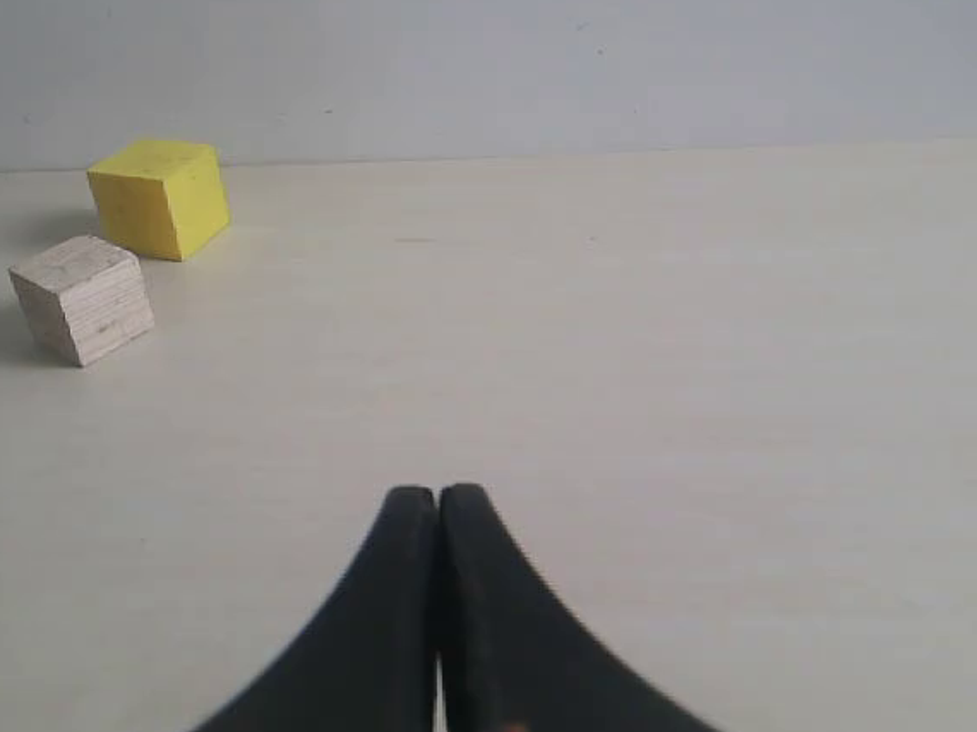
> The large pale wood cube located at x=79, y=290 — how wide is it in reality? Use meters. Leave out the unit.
0.070
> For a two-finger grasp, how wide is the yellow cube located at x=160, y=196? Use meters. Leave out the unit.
0.081
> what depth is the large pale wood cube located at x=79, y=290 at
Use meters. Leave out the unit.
0.455
